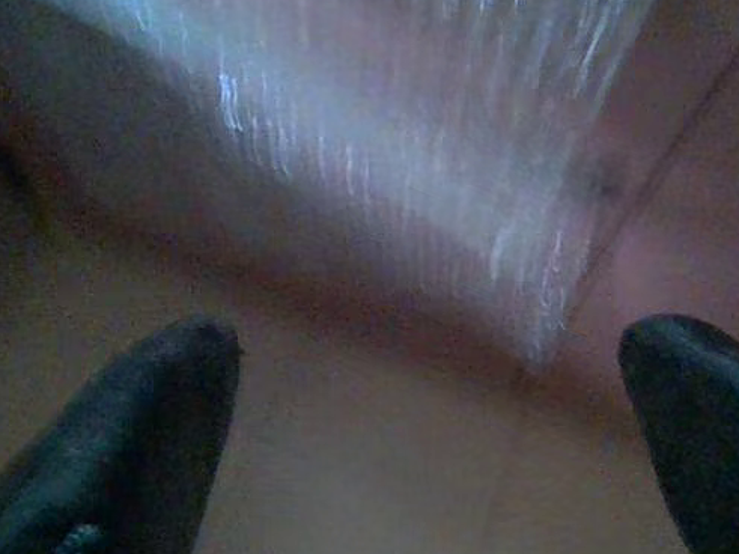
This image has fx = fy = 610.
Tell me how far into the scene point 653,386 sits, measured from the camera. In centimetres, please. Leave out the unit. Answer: 9.1
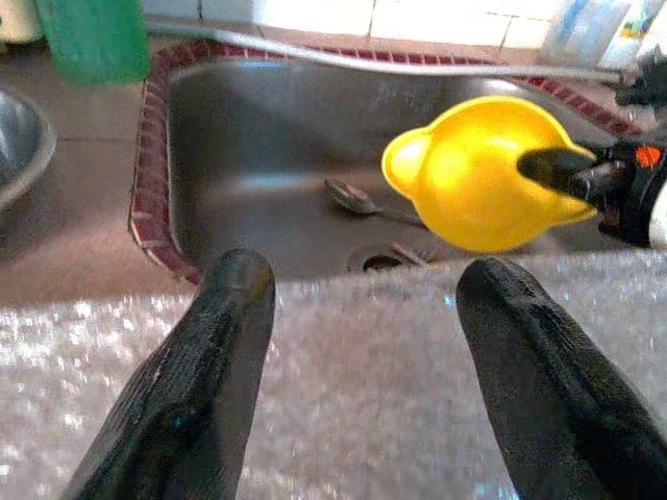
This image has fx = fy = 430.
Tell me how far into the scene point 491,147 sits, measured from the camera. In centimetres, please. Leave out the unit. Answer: 30.0
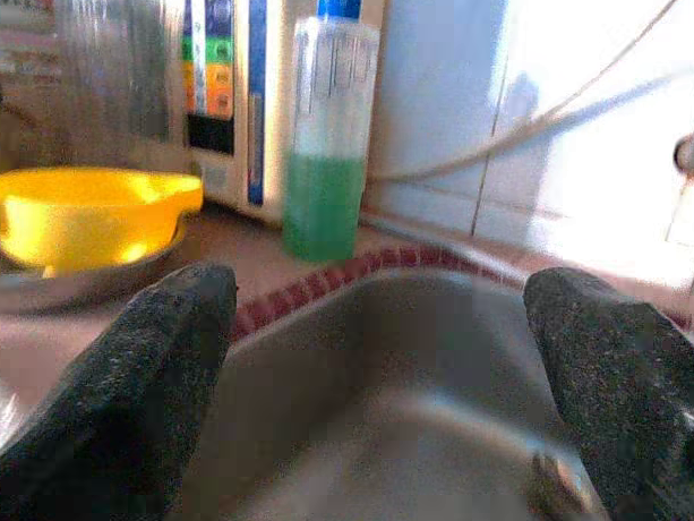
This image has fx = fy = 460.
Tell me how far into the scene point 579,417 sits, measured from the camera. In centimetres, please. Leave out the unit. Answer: 8.0
